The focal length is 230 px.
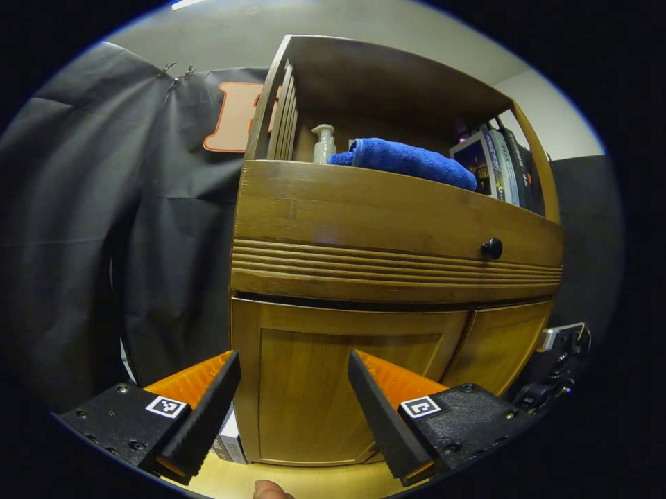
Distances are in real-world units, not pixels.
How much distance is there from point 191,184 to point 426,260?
1.901ft

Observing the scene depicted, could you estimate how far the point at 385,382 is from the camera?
0.327 ft

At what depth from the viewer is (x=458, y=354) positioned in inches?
9.34

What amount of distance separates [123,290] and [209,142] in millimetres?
528

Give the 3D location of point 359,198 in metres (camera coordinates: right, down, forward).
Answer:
(0.026, -0.055, 0.207)

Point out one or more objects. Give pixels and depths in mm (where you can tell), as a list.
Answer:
- small box (230, 444)
- pump bottle (325, 142): 439 mm
- blue towel (414, 158): 240 mm
- round knob (490, 248)

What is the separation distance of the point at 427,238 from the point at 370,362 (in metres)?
0.148

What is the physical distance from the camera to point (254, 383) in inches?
7.98

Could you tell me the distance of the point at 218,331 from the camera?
0.547m

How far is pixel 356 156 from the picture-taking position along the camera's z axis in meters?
0.240

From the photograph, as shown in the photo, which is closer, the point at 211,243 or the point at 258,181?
the point at 258,181

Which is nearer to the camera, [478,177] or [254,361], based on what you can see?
[254,361]

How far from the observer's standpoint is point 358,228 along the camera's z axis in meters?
0.207

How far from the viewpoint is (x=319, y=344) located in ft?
0.695

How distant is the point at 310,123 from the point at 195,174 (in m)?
0.391

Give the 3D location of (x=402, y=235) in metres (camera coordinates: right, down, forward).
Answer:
(0.069, -0.015, 0.212)

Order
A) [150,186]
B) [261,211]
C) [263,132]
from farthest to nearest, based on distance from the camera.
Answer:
[150,186], [263,132], [261,211]

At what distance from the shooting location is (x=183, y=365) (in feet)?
1.612
